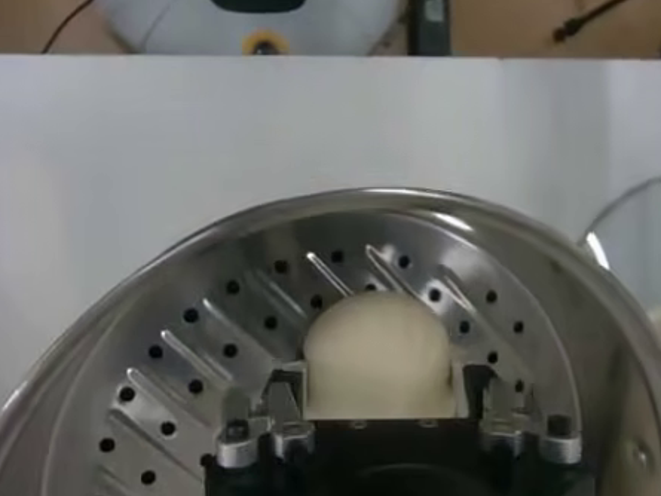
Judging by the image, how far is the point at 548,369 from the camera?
0.266m

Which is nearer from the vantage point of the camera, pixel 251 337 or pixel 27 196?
pixel 251 337

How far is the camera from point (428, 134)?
0.402 m

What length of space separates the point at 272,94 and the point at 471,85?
166mm

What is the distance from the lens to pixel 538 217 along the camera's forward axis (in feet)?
1.396

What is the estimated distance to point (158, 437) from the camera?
0.233 m

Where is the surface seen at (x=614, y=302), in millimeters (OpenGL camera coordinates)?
(120, -23, -198)

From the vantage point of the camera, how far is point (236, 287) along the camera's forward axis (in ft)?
0.782

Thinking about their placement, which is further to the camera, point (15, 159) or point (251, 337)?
point (15, 159)

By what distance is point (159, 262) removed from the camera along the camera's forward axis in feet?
0.540

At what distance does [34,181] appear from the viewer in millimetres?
348

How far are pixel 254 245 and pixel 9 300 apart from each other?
222 millimetres

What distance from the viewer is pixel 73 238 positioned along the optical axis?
355mm

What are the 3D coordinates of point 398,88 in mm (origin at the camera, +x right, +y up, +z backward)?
(56, 128, -395)

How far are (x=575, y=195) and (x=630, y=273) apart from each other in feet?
0.316

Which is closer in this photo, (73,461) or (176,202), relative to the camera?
(73,461)

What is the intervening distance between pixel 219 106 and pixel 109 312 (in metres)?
0.234

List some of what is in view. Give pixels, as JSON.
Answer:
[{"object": "steamed baozi", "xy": [378, 354]}]
